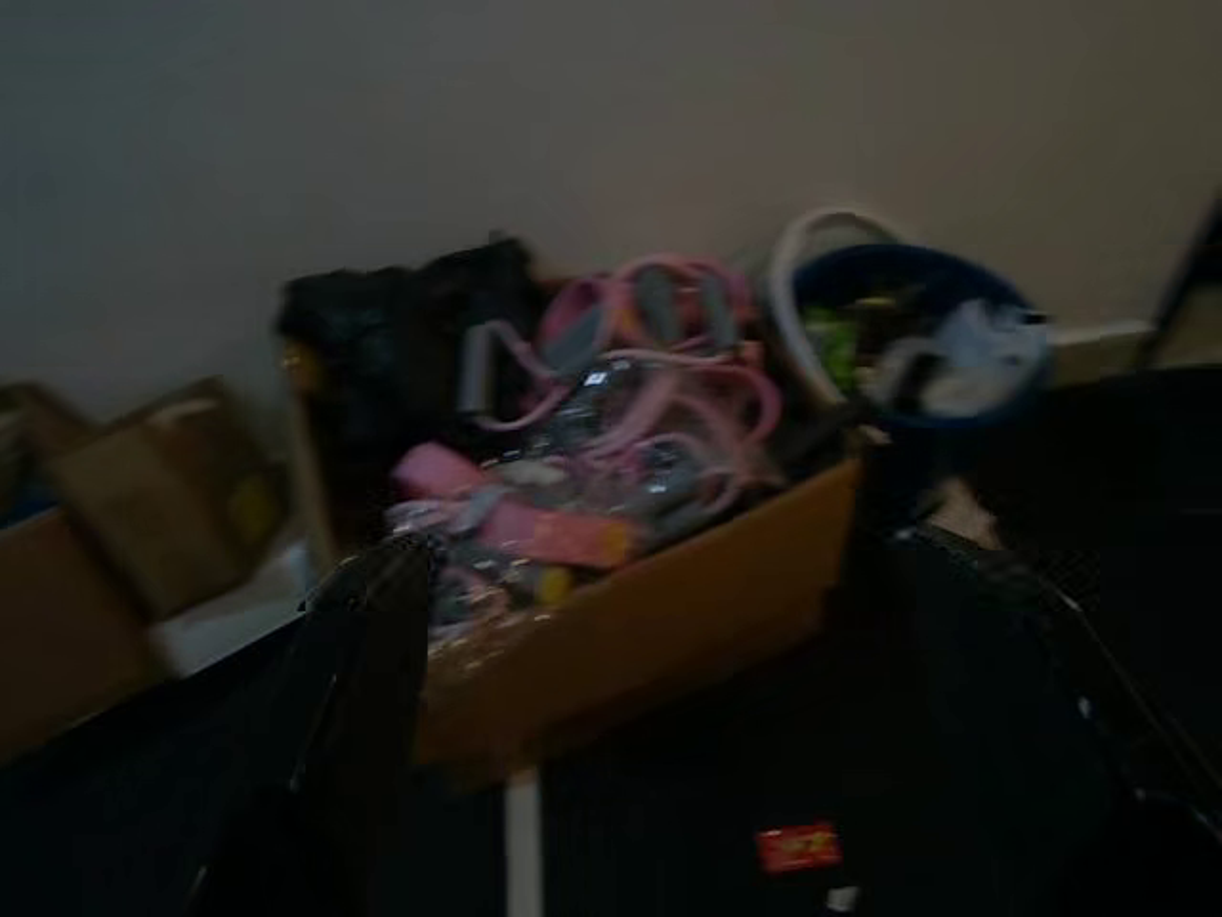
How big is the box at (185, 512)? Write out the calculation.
True size ≈ 22.1 cm
Edge pixels: (128, 417), (231, 587)
Size in pixels = √((231 - 128)² + (587 - 417)²) = 199 px
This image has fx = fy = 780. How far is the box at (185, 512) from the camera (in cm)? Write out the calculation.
Depth = focal length · true size / size in pixels = 780 · 22.1 / 199 = 86.6 cm
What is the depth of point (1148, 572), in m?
0.919
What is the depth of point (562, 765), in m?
0.846
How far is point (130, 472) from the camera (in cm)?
80.4
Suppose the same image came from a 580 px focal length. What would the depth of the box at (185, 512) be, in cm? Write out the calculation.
Depth = focal length · true size / size in pixels = 580 · 22.1 / 199 = 64.4 cm
